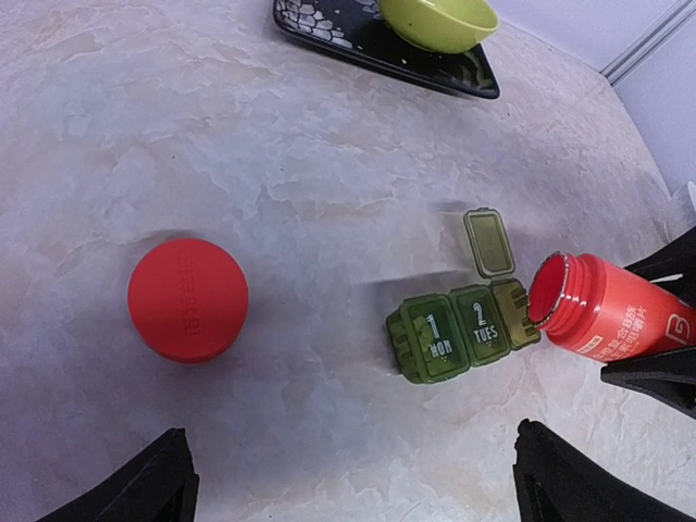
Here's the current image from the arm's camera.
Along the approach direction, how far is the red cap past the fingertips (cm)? roughly 6.5cm
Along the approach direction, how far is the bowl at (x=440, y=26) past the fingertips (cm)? roughly 23.9cm
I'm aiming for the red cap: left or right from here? left
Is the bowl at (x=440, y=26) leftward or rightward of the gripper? right
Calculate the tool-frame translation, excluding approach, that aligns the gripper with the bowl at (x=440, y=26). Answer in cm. right 6.9cm, up 13.8cm
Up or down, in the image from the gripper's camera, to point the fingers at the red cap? up
